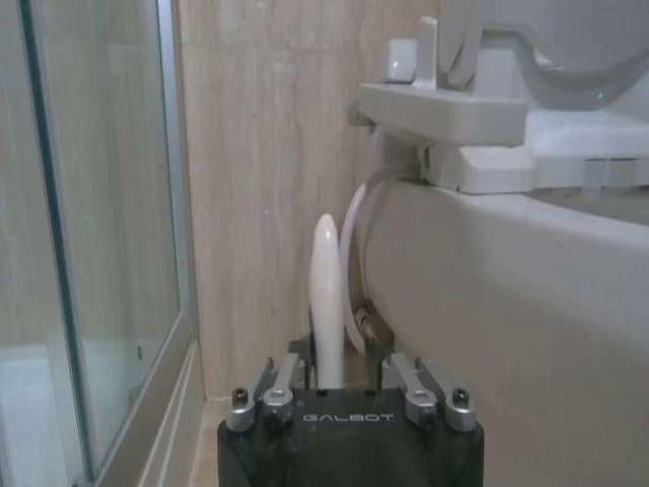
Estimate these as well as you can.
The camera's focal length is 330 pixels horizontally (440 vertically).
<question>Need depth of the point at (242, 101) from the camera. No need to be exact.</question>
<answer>Maybe 58 centimeters.</answer>
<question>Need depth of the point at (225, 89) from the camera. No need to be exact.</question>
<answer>About 56 centimeters from the camera.</answer>
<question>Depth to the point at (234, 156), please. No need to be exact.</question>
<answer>Its depth is about 59 centimeters.</answer>
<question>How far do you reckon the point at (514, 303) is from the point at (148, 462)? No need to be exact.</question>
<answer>I get 46 centimeters.</answer>
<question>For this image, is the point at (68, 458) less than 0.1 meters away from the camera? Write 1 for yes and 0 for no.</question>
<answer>0</answer>
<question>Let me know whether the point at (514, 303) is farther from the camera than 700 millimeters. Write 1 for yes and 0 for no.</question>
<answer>0</answer>
